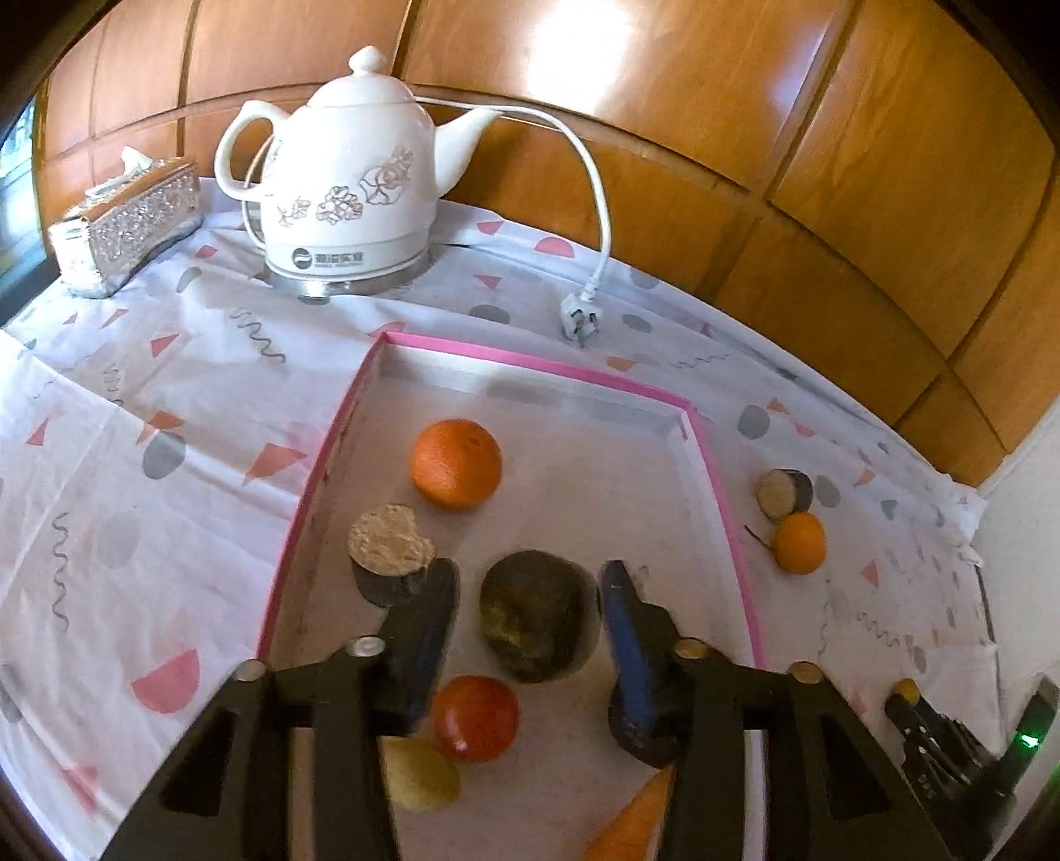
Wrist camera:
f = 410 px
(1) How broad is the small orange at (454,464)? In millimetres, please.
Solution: Probably around 38 millimetres.
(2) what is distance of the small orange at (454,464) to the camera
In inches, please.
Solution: Around 6.2 inches.
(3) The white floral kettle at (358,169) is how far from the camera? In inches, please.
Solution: Close to 7.8 inches.
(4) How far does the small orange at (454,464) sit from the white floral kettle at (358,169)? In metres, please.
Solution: It's about 0.213 metres.
